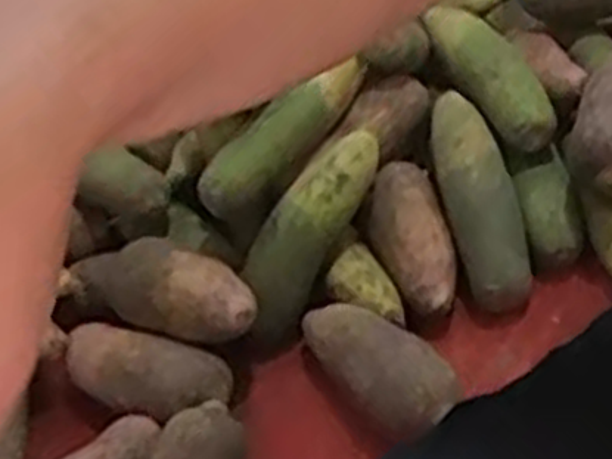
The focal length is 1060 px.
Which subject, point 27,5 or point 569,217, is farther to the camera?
point 569,217

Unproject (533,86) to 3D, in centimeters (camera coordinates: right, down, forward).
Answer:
(20.2, -12.8, 92.5)

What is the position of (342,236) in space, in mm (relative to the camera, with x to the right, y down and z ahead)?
(32, 6, 903)

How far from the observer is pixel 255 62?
301 millimetres

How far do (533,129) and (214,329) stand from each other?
31.5cm

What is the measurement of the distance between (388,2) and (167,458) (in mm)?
505

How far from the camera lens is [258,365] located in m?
0.898

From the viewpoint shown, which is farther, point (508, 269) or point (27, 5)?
point (508, 269)

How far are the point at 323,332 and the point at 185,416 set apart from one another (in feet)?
0.402

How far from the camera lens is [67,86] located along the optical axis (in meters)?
0.221

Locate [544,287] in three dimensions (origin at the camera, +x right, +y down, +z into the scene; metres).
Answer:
(0.204, 0.050, 0.889)

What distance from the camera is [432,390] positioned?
2.560 feet

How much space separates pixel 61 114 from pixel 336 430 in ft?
2.249

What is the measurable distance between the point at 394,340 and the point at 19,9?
24.43 inches

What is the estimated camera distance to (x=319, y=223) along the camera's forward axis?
2.881 ft

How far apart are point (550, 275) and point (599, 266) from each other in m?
0.045

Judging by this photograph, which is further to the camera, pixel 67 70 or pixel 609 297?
pixel 609 297

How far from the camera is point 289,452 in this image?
860 millimetres

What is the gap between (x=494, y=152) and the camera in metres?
0.873

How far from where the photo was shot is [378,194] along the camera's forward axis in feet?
3.019

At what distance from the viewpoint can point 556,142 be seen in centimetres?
93.1
